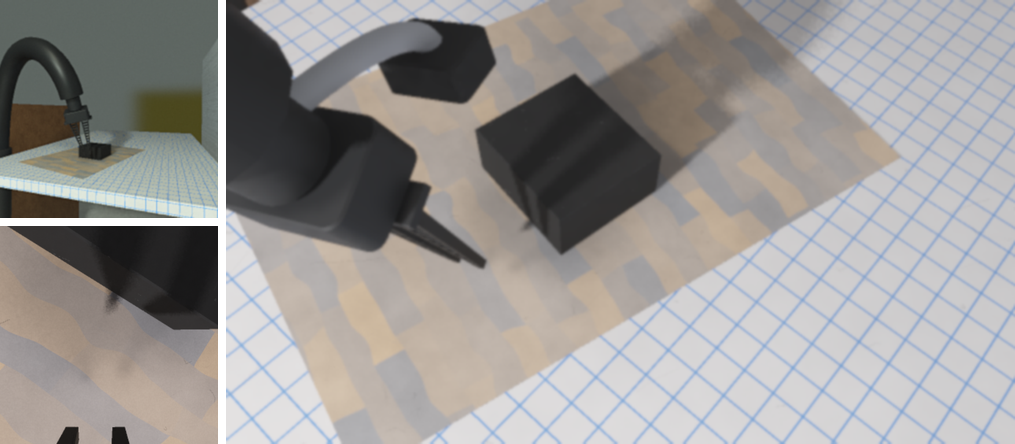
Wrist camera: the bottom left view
Which is more close to camera, the box at <150, 232> or pixel <74, 412>?
box at <150, 232>

Who's farther from the camera here, pixel <141, 239> or pixel <28, 408>?
pixel <28, 408>

Range to pixel <105, 383> (inches)? Leave out the unit.
5.8

What's the depth of pixel <22, 286> in this frame (inches)? Leave out the unit.
5.6

Can you tell how far pixel <33, 443> is from the camera (inches)? Leave out the unit.
5.6

